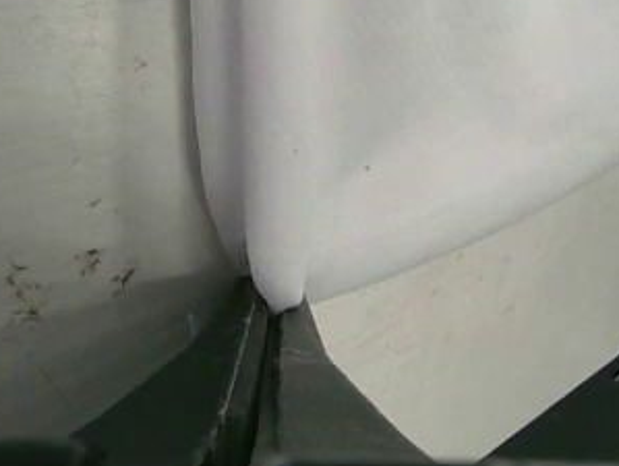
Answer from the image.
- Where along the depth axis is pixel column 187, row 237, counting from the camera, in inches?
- 5.3 inches
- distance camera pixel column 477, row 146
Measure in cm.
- 17.7 centimetres
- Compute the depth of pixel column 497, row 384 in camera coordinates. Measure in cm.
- 25.4 centimetres
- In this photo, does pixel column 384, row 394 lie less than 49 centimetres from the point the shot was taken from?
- yes
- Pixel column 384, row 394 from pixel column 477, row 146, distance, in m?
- 0.067 metres
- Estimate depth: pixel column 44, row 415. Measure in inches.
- 5.0 inches
